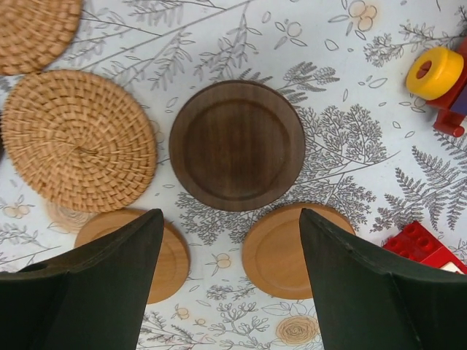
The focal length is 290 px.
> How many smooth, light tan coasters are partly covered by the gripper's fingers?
Two
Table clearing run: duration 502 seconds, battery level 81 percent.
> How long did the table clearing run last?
The table clearing run lasted 502 seconds.
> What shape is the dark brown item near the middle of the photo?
The dark brown item is round.
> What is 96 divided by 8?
12
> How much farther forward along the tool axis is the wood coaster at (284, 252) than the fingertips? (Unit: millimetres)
18 mm
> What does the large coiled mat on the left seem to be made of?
Woven straw or similar plant fibre
